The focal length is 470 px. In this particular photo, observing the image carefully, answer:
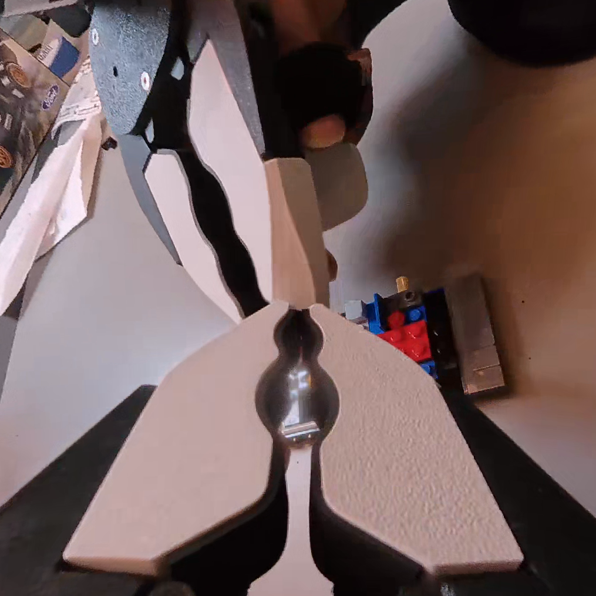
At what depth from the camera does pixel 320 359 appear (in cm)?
10.1

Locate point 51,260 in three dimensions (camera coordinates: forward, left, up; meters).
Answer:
(0.462, 0.235, 0.032)

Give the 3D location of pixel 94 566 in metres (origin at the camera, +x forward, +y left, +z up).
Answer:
(0.059, 0.027, -0.036)

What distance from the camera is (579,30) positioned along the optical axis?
20.4 centimetres

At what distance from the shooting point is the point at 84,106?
1.834ft

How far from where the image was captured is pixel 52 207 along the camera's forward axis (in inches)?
18.42

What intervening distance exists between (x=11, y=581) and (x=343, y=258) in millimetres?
204

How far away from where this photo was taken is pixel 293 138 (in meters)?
0.144

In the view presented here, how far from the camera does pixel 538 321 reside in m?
0.174

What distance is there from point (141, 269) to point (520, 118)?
263 millimetres

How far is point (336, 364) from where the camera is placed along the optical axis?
99 millimetres

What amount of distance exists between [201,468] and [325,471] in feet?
0.066

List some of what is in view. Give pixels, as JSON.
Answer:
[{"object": "assembly", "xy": [405, 336]}]

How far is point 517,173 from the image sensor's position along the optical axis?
20.6cm
